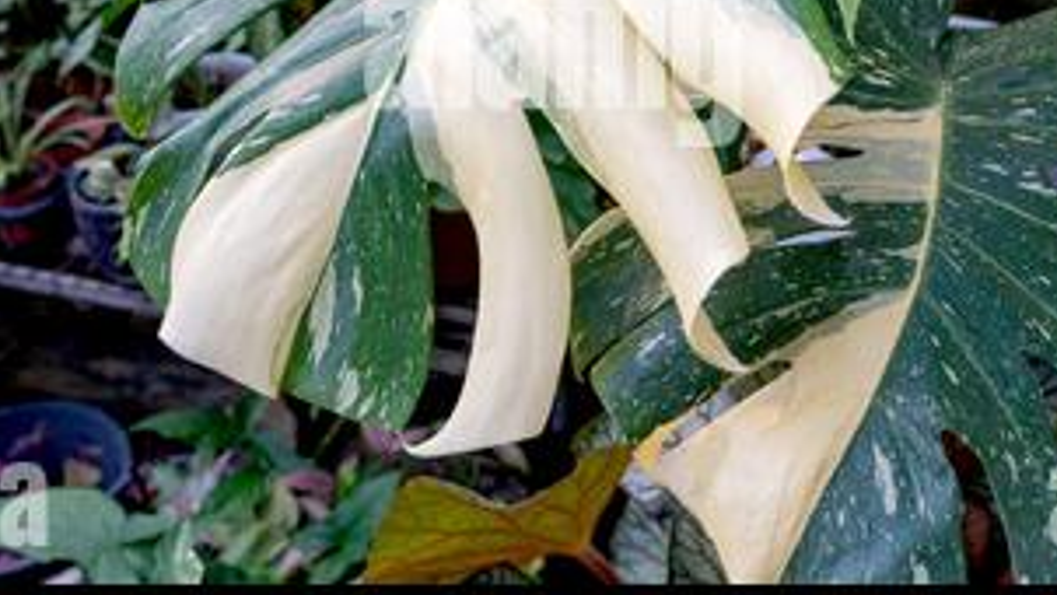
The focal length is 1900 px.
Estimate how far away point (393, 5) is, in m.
0.872
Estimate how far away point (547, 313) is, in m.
0.825
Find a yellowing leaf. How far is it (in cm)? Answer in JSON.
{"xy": [488, 526], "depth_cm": 108.7}
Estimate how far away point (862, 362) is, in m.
0.880
